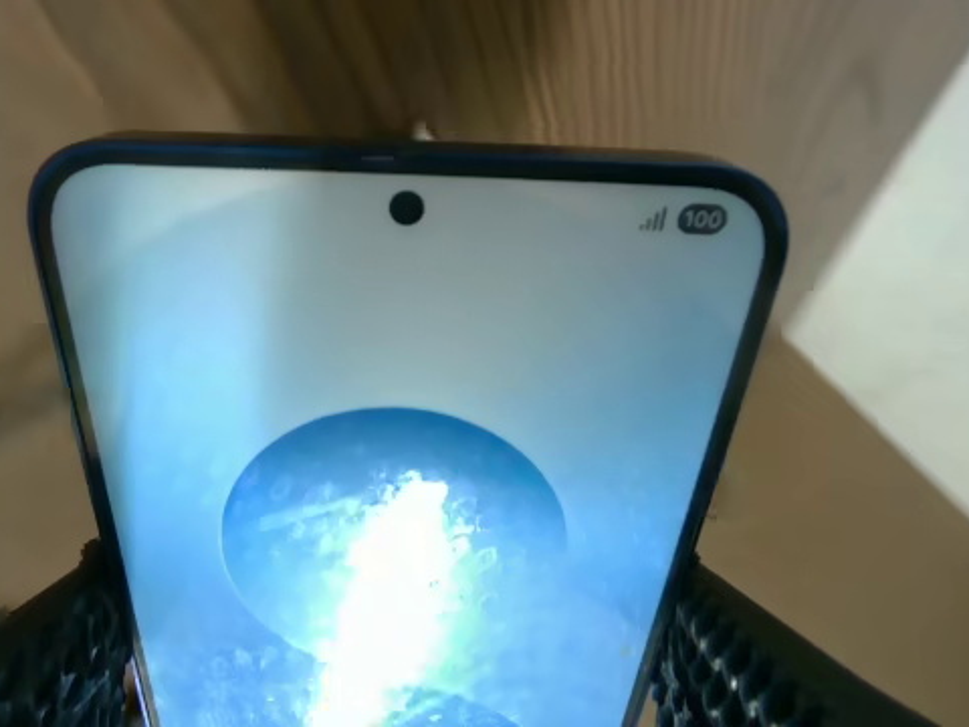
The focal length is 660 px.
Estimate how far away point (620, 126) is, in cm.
23.5
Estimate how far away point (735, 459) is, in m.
0.880
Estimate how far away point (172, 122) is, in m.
0.140
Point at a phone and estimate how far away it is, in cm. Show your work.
Pixel: (408, 340)
Endpoints: (76, 429), (730, 438)
Size in the image = sqrt((730 - 76)**2 + (438 - 429)**2) = 654 px
Real size ~ 7.5 cm
Distance = focal length * real size / size in the image = 660 * 7.5 / 654 = 7.6 cm
